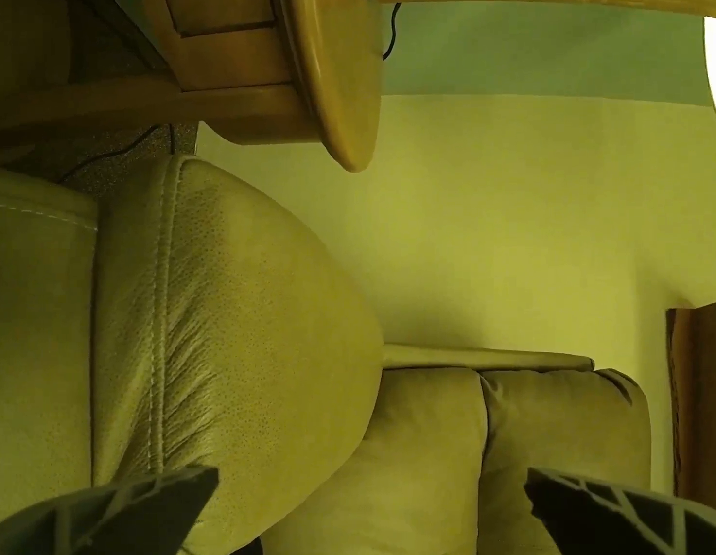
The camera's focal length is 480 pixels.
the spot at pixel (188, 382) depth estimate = 0.185 metres
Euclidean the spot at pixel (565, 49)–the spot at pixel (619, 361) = 0.777 metres
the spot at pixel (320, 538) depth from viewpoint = 0.522 metres
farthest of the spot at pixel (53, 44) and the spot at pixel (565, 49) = the spot at pixel (565, 49)
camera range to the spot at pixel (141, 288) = 0.185 metres
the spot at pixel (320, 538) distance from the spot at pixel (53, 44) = 0.833 metres
